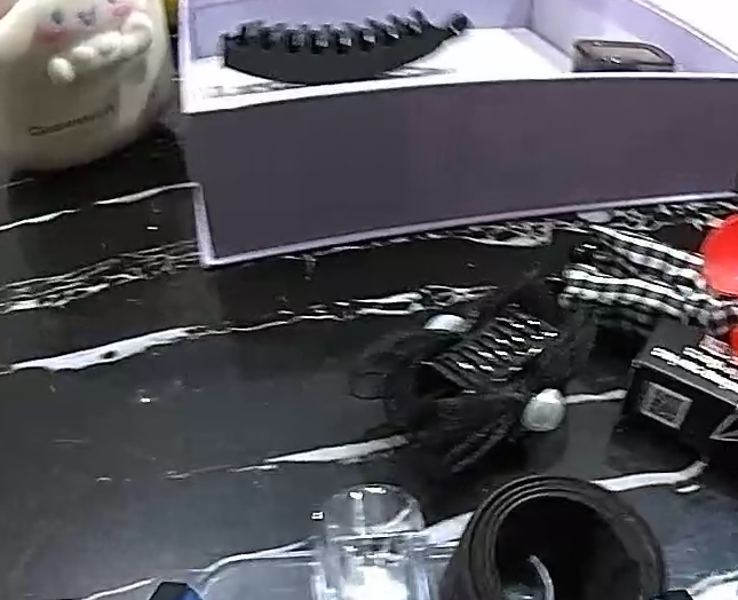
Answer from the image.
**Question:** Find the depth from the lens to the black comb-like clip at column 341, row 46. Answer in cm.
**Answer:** 34

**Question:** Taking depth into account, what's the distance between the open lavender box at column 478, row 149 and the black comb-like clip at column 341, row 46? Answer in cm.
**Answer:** 14

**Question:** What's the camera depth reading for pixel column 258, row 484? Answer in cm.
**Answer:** 17

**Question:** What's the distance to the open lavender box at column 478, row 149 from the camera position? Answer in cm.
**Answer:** 24

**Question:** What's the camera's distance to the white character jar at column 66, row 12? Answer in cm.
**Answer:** 24

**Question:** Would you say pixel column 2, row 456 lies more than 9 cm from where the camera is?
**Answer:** Yes

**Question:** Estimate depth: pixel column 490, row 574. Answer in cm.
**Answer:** 12

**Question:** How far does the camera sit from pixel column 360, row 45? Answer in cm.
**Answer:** 34

